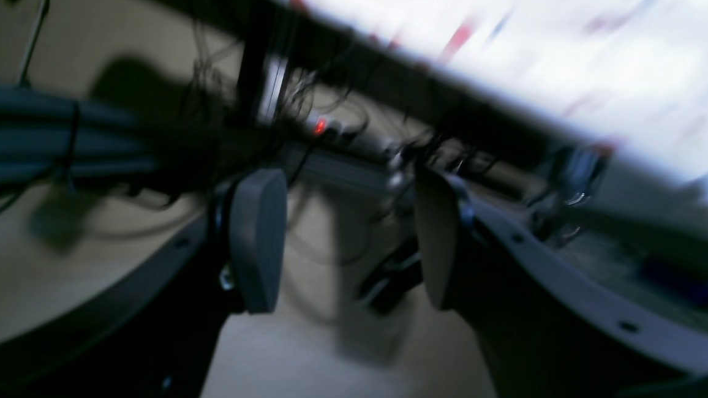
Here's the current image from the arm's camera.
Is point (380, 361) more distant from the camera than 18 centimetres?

Yes

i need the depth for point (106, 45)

36 centimetres

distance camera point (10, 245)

37 centimetres

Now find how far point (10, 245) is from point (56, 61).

22 centimetres

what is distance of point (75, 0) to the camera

35 centimetres

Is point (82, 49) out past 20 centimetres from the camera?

Yes

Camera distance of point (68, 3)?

35 centimetres

